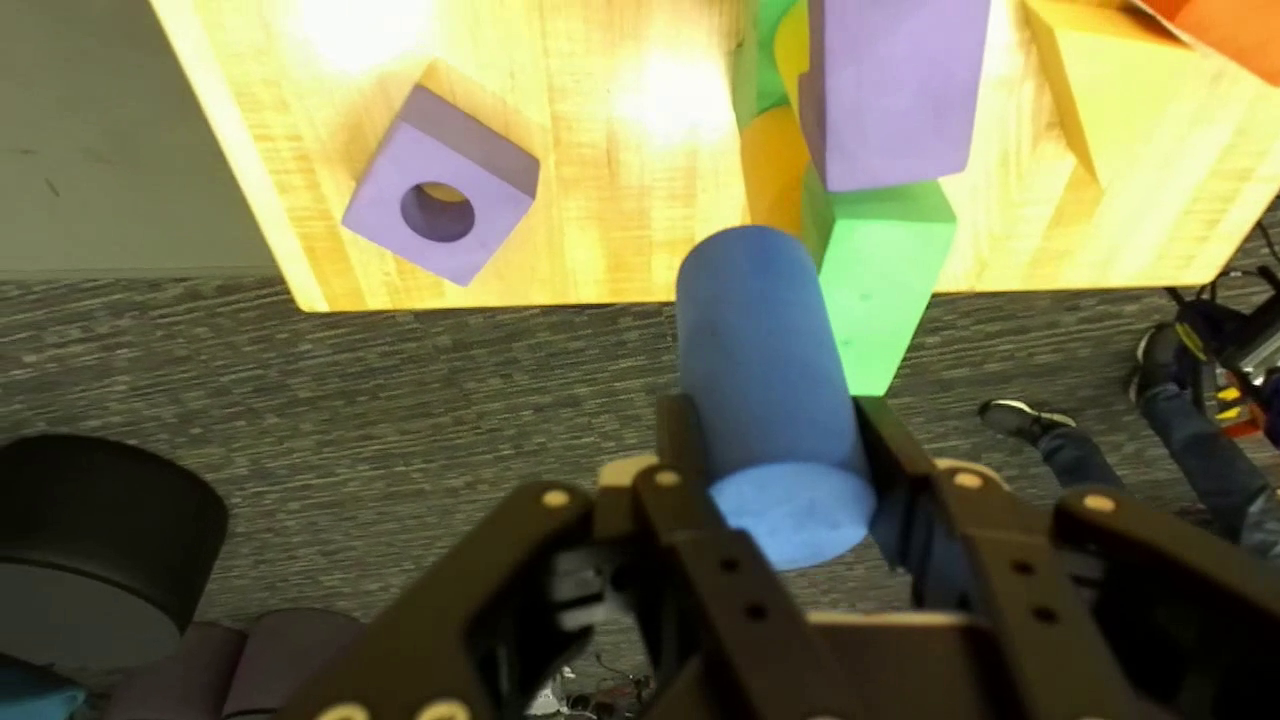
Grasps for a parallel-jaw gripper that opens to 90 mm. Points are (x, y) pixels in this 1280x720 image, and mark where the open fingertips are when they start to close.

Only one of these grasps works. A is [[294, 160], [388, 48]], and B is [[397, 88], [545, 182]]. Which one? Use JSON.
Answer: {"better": "B", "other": "misses"}

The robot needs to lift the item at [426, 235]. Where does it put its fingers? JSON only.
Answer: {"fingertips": [[384, 106], [544, 181]]}

